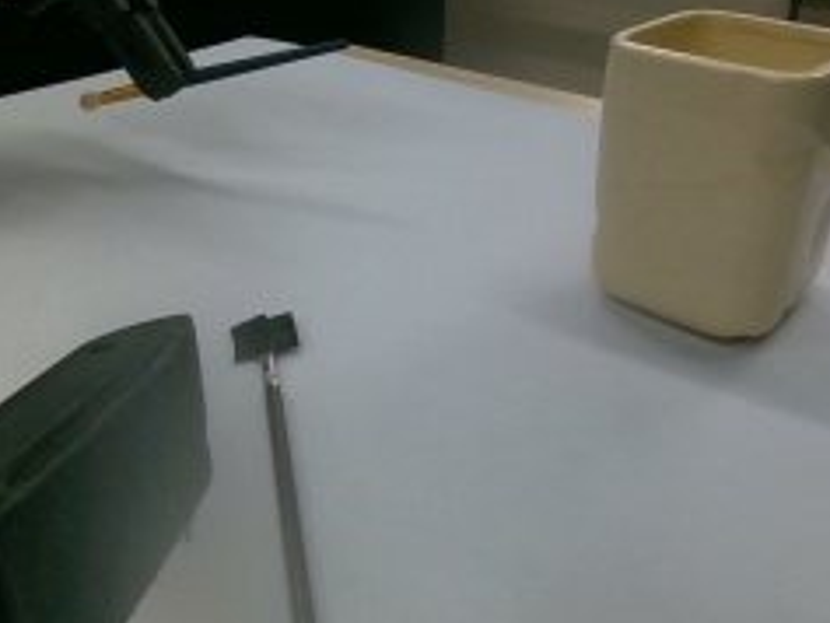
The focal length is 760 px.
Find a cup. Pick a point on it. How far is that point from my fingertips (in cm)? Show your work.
Where the fingertips would meet: pixel (566, 346), depth ≈ 11.2 cm
Cup: pixel (726, 169), depth ≈ 26.3 cm
Ahead = object depth − fingertip depth = 26.3 − 11.2 = 15.1 cm
Right of the fingertips ≈ 6.8 cm
Down from the fingertips ≈ -5.0 cm
Distance = √(ahead² + right² + down²) = √(15.1² + 6.8² + (-5.0)²) = 17.3 cm
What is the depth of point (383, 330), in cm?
30.9
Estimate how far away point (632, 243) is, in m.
0.304
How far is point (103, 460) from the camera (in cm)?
6.2
